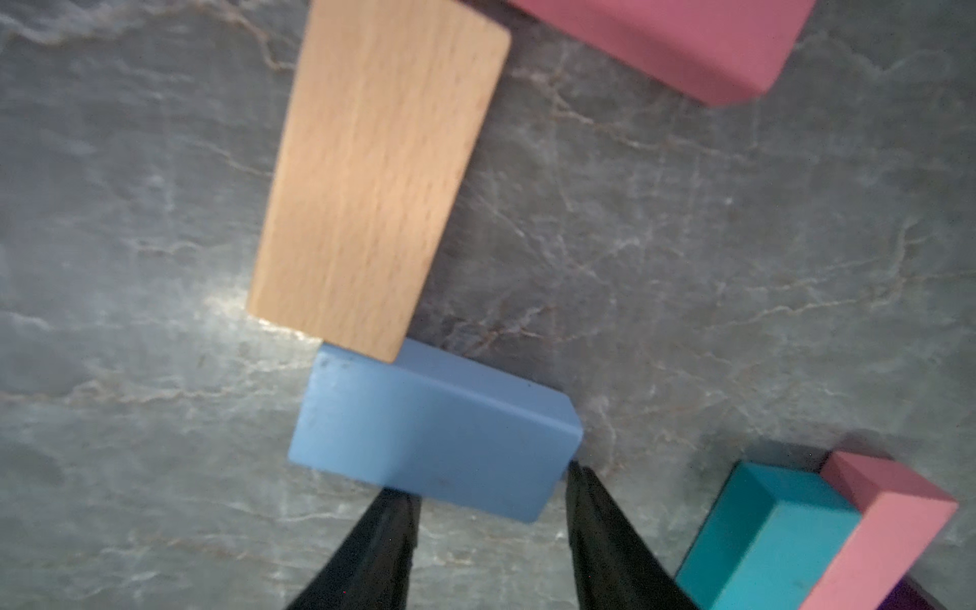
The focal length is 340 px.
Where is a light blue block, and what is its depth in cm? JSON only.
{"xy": [435, 426], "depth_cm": 7.4}
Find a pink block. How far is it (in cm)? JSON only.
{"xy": [872, 553], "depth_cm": 10.4}
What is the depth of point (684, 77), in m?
0.07
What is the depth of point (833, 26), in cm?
7.0
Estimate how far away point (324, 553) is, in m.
0.10
